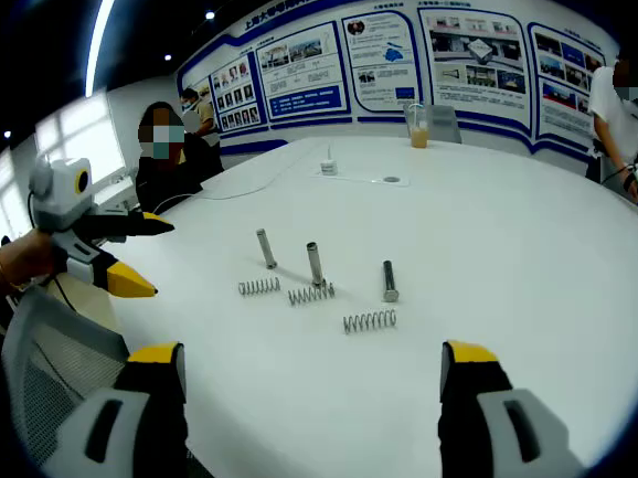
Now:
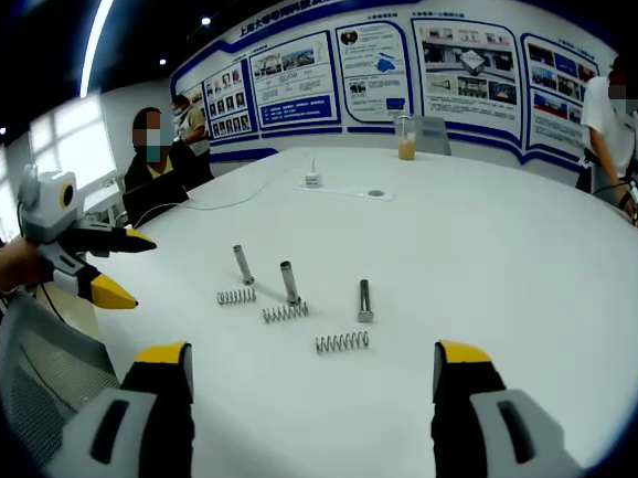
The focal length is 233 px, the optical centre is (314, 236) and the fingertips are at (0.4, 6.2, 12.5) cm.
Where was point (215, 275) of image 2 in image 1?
[237, 262]
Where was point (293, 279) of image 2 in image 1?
[318, 261]
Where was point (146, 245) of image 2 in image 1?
[165, 227]
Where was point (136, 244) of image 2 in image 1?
[154, 227]
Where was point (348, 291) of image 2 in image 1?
[372, 272]
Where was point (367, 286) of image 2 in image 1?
[390, 267]
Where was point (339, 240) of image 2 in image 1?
[359, 223]
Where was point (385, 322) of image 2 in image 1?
[410, 302]
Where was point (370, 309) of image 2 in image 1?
[395, 289]
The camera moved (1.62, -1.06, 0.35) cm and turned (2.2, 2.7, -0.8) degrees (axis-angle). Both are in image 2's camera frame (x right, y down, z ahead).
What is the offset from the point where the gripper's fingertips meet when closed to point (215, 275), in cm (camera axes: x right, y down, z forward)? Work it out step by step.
In image 1: (237, 262)
Lens distortion: small
With the camera's turn undone = (237, 262) rotated by (-2.2, -2.7, 0.8) degrees = (224, 270)
Parallax in x = 224 − 215 = 9 px, too small to triangulate
Estimated depth ≈ 33.4 cm
Right of the camera ≈ -15.2 cm
Down from the camera ≈ 6.0 cm
Offset = (right, down, depth) − fingertips = (-15.2, 6.0, 33.4) − (0.4, 6.2, 12.5) = (-15.6, -0.2, 20.9) cm
Between the fingers? no
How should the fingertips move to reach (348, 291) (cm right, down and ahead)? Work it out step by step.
In image 1: (372, 272)
Lens distortion: too large to triangulate
Estimated depth ≈ 27.6 cm
Right of the camera ≈ 4.2 cm
Down from the camera ≈ 6.8 cm
Offset = (right, down, depth) − fingertips = (4.2, 6.8, 27.6) − (0.4, 6.2, 12.5) = (3.8, 0.6, 15.1) cm
Between the fingers? no
